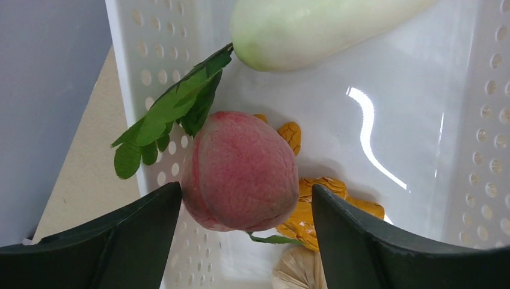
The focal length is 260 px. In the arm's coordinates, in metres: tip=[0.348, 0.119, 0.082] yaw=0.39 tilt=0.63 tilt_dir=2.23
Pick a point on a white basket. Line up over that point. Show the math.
White basket: at (475, 120)
Where the gripper would land: (245, 188)
Offset right in the image ≈ 0.138 m
Offset up in the image ≈ 0.036 m
Image right, in the arm's axes = (cos(yaw), sin(yaw)) = (cos(0.39), sin(0.39)) = (0.925, 0.380)
Image up, in the arm's axes = (-sin(yaw), cos(yaw)) = (-0.380, 0.925)
Move = offset right · image right + offset up · image up = 0.138 · (0.925, 0.380) + 0.036 · (-0.380, 0.925) = (0.114, 0.086) m
Target = tip + move = (0.348, 0.119) + (0.114, 0.086) = (0.462, 0.205) m
Length of the move = √(0.114² + 0.086²) = 0.143 m
Lined up before the move (within 0.02 m)? 0.143 ≥ 0.02, so no
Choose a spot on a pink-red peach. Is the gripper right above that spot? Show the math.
Pink-red peach: at (240, 172)
Where the gripper would land: (245, 188)
Offset right in the image ≈ 0.002 m
Offset up in the image ≈ 0.014 m
Image right, in the arm's axes = (cos(yaw), sin(yaw)) = (cos(0.39), sin(0.39)) = (0.925, 0.380)
Image up, in the arm's axes = (-sin(yaw), cos(yaw)) = (-0.380, 0.925)
Move = offset right · image right + offset up · image up = 0.002 · (0.925, 0.380) + 0.014 · (-0.380, 0.925) = (-0.003, 0.014) m
Target = tip + move = (0.348, 0.119) + (-0.003, 0.014) = (0.345, 0.133) m
Length of the move = √((-0.003)² + 0.014²) = 0.014 m
Lined up (within 0.02 m)? 0.014 < 0.02, so yes
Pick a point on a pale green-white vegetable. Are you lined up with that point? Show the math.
Pale green-white vegetable: at (313, 29)
Where the gripper would land: (245, 188)
Offset right in the image ≈ 0.034 m
Offset up in the image ≈ 0.087 m
Image right, in the arm's axes = (cos(yaw), sin(yaw)) = (cos(0.39), sin(0.39)) = (0.925, 0.380)
Image up, in the arm's axes = (-sin(yaw), cos(yaw)) = (-0.380, 0.925)
Move = offset right · image right + offset up · image up = 0.034 · (0.925, 0.380) + 0.087 · (-0.380, 0.925) = (-0.002, 0.093) m
Target = tip + move = (0.348, 0.119) + (-0.002, 0.093) = (0.346, 0.212) m
Length of the move = √((-0.002)² + 0.093²) = 0.093 m
Lined up (within 0.02 m)? 0.093 ≥ 0.02, so no
